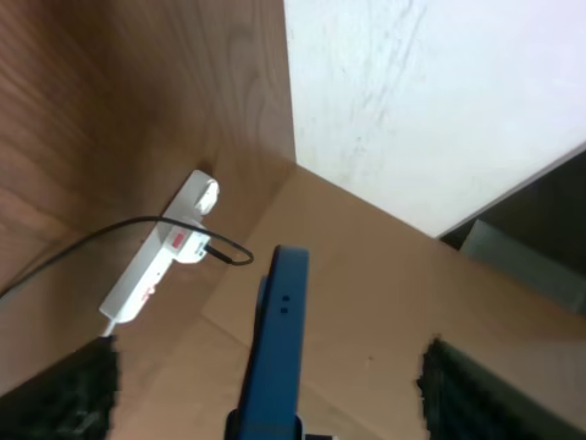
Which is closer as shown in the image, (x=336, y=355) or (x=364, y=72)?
(x=364, y=72)

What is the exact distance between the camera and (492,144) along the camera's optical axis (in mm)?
500

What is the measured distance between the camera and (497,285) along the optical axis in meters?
0.84

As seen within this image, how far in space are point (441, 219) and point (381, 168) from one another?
168 millimetres

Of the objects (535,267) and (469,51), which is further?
(535,267)

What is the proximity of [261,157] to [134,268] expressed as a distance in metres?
0.32

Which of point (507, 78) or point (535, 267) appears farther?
point (535, 267)

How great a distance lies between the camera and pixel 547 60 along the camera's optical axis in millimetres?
354

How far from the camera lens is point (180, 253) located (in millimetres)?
457

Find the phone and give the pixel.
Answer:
[280, 330]

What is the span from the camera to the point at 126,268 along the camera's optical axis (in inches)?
18.32

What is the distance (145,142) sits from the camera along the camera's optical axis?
0.37 metres

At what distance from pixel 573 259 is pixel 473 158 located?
41.9 centimetres

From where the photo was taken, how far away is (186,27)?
1.089 feet

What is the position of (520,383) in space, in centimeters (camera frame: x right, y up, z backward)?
(43.9, -31.5, -78.1)

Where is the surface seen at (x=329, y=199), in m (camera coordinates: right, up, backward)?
(0.081, 0.046, -0.917)

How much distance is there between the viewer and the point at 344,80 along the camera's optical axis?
543 mm

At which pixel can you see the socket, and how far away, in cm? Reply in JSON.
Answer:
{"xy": [160, 265], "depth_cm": 48.8}

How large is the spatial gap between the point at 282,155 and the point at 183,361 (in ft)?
1.62
